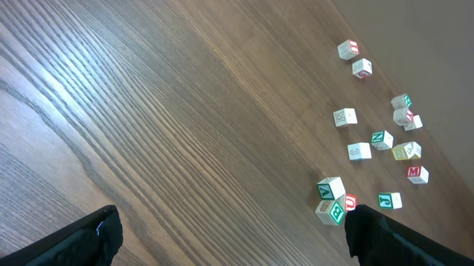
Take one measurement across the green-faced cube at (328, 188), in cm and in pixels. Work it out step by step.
True size ≈ 4.0 cm
Edges: (319, 192), (342, 184)
Size in pixels = √((342 - 319)² + (192 - 184)²) = 24 px
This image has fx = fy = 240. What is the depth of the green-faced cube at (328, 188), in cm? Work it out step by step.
Depth = focal length · true size / size in pixels = 240 · 4.0 / 24 = 40.0 cm
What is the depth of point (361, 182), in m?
0.472
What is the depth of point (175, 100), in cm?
32.8
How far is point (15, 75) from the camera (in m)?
0.250
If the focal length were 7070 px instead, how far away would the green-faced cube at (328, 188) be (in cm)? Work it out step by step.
Depth = focal length · true size / size in pixels = 7070 · 4.0 / 24 = 1178.3 cm
